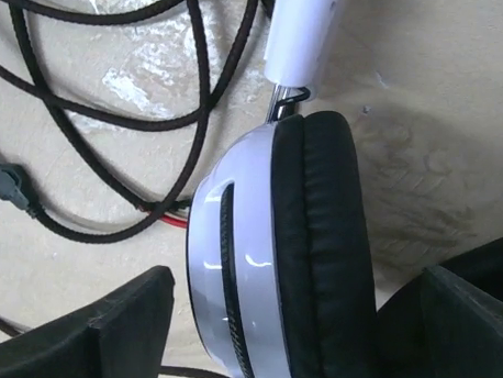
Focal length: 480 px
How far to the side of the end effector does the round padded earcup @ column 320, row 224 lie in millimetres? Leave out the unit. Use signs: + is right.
+7
